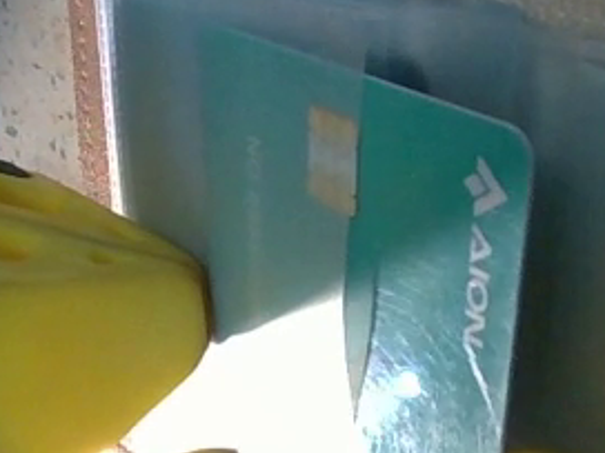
Judging by depth only, is pixel (232, 274) nearer to the viewer than the protruding teal AJON credit card at pixel (417, 272)?
No
So is pixel (372, 389) further from the camera than 5 cm, would you say?
Yes
Taking depth into account, what's the distance between the protruding teal AJON credit card at pixel (417, 272) and pixel (454, 96)? (in cm) Just the number.
1.9
Work out how far pixel (319, 192) is from the camera's viewpoint. (in cm) Just the number.
10.3
Distance between pixel (603, 247) and pixel (421, 289) please
(in cm) Just the number.
2.0
